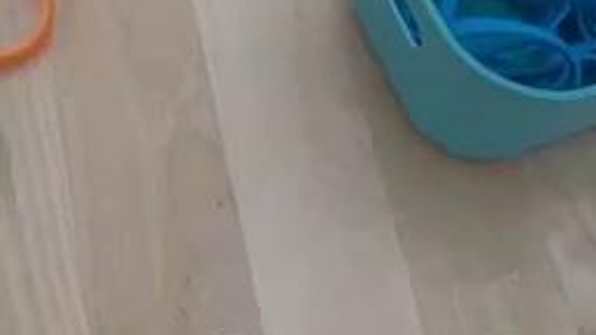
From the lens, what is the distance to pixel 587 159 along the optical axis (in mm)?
249

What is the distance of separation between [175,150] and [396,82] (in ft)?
0.234

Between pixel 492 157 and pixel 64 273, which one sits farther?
pixel 492 157

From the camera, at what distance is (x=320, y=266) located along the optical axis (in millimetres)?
222

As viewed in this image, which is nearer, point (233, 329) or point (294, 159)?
point (233, 329)

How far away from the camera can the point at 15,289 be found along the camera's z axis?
20.9 centimetres

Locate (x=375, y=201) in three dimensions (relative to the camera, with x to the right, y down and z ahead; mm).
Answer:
(24, 11, 233)

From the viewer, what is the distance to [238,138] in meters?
0.237

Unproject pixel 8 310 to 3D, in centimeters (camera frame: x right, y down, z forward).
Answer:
(-8.0, 4.0, 20.6)

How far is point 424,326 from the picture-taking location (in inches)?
8.60

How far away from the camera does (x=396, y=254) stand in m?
0.227

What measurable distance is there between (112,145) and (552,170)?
0.139m

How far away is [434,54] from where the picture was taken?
201mm

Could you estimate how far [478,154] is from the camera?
0.232 m

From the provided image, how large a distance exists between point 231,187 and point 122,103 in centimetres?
4.3

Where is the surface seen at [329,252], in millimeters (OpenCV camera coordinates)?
(9, 26, 225)

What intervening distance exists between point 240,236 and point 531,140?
0.291ft

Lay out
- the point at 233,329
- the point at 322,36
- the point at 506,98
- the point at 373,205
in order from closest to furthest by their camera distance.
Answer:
the point at 506,98 < the point at 233,329 < the point at 373,205 < the point at 322,36

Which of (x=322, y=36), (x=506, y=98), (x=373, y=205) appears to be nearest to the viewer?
(x=506, y=98)

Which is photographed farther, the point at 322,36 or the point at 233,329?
the point at 322,36

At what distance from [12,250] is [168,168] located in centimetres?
5.1

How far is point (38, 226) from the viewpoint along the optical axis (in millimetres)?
217

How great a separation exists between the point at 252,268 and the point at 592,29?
133mm
